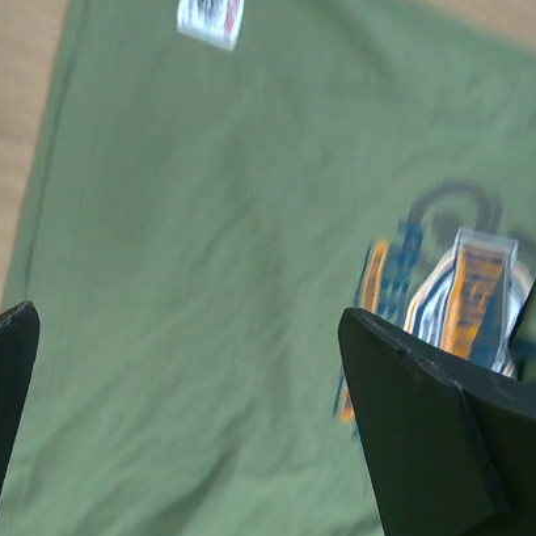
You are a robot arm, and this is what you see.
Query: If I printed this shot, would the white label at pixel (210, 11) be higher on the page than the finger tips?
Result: yes
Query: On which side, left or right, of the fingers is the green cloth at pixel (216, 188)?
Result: right
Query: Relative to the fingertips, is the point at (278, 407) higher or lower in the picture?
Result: lower
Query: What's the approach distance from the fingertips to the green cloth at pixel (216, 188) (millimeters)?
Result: 173
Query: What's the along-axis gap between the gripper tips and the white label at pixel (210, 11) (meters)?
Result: 0.253
